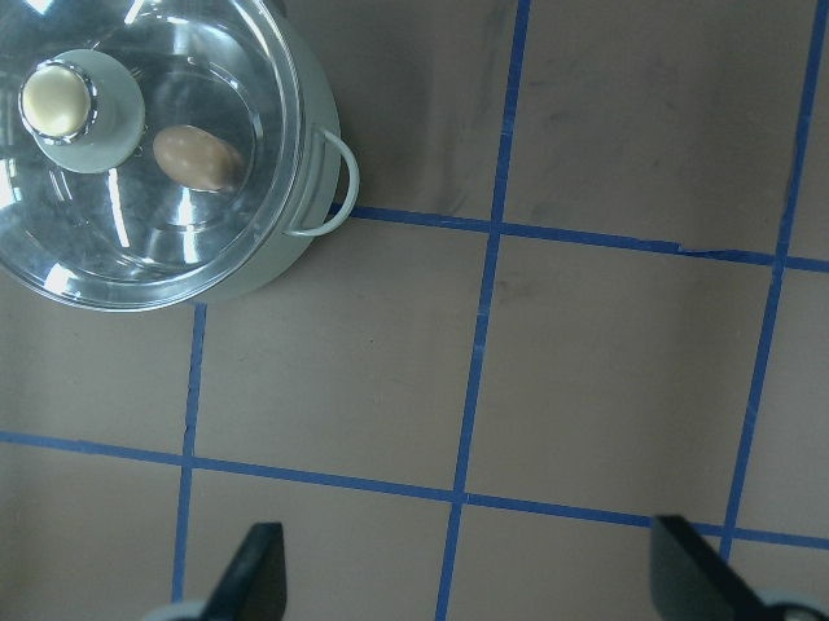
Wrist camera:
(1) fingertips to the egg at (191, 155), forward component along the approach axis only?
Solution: The egg at (191, 155) is 10.7 inches ahead.
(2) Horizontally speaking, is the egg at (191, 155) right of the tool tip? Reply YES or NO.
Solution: NO.
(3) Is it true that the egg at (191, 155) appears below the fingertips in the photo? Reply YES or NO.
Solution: NO.
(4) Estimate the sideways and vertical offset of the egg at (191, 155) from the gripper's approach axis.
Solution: Move 6.7 inches to the left and 5.6 inches up.
